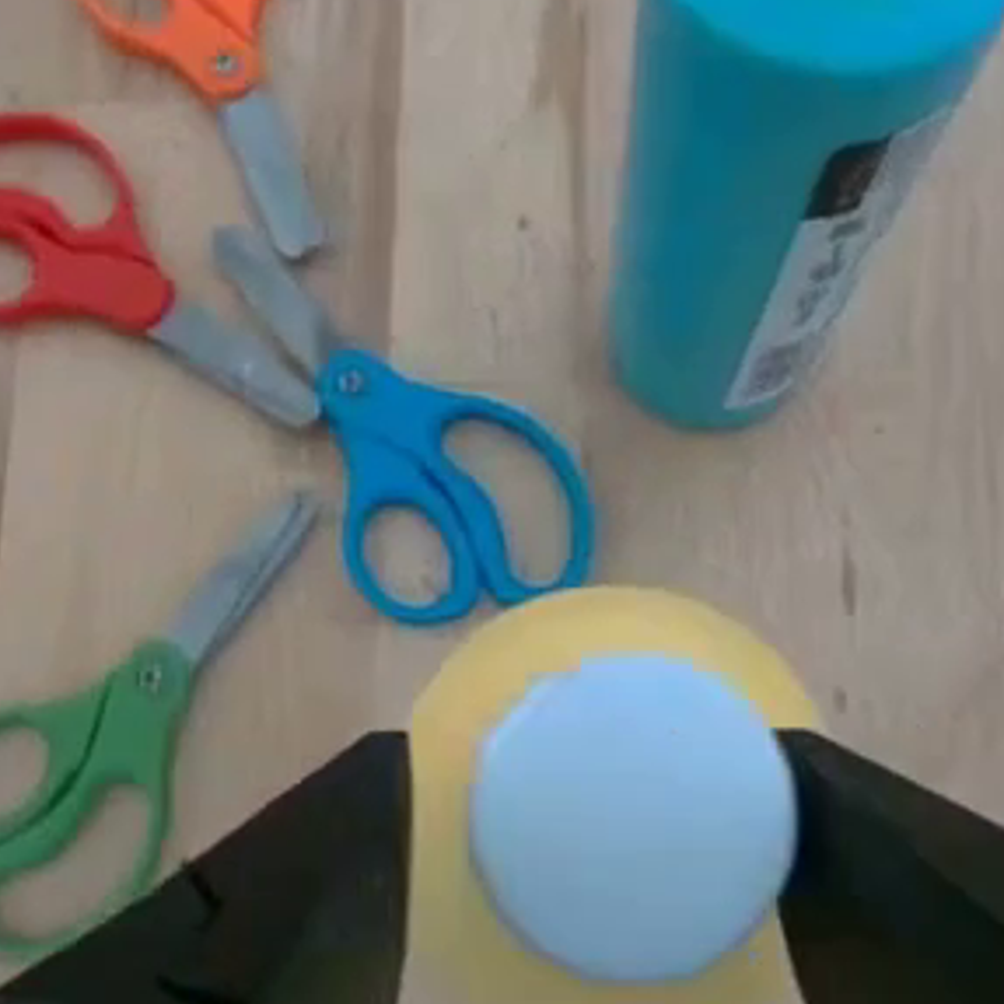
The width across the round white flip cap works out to 1.1 inches.
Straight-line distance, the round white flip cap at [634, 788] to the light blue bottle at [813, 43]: 3.7 inches.
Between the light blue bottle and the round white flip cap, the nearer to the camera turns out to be the round white flip cap.
